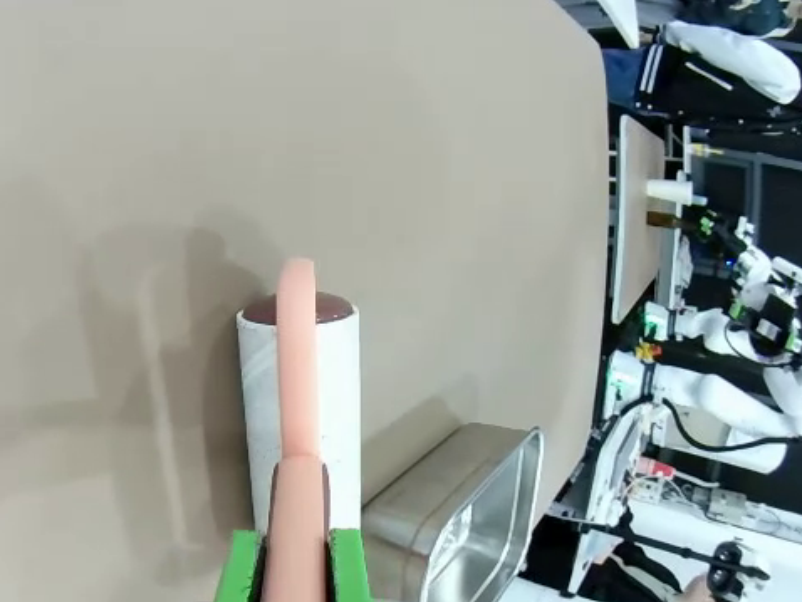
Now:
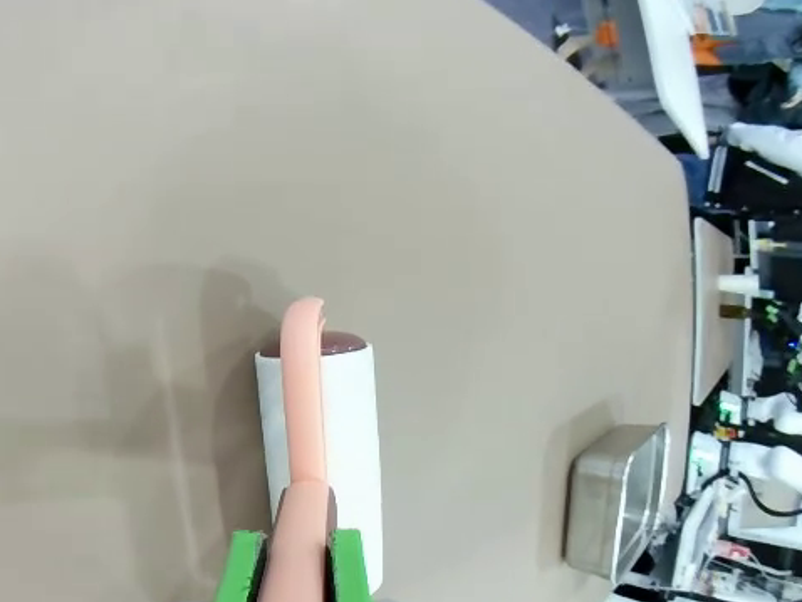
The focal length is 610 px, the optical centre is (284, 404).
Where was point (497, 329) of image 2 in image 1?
[71, 369]
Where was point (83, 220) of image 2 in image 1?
out of view
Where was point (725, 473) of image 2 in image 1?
[648, 399]
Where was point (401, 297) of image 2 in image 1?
out of view
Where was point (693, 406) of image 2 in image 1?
[611, 326]
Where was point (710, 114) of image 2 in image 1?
[646, 9]
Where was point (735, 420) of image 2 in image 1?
[661, 335]
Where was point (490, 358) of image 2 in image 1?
[56, 432]
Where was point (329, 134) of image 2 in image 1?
out of view
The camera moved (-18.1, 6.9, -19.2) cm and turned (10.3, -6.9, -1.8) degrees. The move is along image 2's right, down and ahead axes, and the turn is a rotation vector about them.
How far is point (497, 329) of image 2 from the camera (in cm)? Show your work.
Match in image 1: (71, 369)
Lens distortion: too large to triangulate
Depth ~ 37.6 cm
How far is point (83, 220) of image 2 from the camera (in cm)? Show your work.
Match in image 1: out of view, so can't triangulate
Depth ~ 18.7 cm
